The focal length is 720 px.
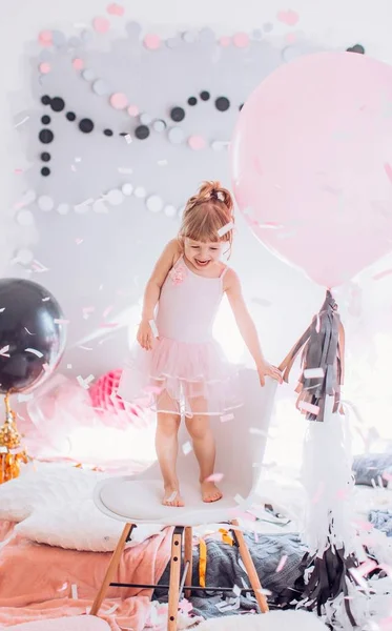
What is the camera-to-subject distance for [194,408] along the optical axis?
5.93 feet

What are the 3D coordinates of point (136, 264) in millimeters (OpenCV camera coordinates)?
(-262, -223, 3148)

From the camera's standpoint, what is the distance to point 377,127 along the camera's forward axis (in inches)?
63.2

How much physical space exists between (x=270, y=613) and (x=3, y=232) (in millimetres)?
2011

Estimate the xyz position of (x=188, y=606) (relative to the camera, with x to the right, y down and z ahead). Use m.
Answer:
(-0.02, 0.79, 1.94)

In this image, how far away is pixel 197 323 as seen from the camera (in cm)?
179

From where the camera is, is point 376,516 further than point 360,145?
Yes

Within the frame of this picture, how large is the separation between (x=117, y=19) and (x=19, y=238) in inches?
39.9

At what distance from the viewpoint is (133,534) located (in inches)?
81.3

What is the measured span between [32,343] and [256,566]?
1.04 m

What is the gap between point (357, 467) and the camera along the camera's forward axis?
2.71 metres

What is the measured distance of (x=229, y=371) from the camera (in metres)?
1.83

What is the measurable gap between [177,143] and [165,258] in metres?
1.42

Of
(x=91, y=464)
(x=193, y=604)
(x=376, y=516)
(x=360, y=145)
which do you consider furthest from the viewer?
(x=91, y=464)

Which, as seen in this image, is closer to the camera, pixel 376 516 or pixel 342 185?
pixel 342 185

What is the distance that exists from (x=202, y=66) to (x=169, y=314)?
5.46ft

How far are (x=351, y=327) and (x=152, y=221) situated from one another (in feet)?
3.23

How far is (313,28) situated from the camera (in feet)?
10.1

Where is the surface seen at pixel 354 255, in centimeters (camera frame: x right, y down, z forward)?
(37, -14, 170)

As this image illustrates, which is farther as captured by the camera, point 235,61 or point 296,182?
point 235,61

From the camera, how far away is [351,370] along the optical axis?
3.08m

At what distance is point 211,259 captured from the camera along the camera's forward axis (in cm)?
178

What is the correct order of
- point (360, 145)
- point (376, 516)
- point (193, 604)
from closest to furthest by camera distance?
point (360, 145), point (193, 604), point (376, 516)
